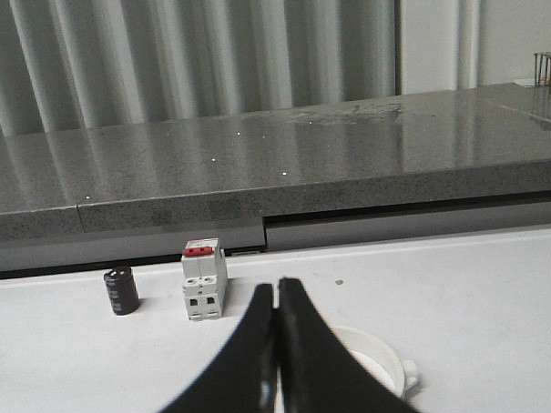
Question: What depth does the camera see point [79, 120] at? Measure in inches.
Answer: 43.6 inches

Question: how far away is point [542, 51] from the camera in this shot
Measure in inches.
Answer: 42.6 inches

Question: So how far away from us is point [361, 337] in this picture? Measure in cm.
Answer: 40.4 centimetres

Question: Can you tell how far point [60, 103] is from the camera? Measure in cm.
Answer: 108.1 centimetres

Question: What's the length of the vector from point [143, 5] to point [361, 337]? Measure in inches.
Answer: 35.6 inches

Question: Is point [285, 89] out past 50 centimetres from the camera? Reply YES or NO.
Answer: YES

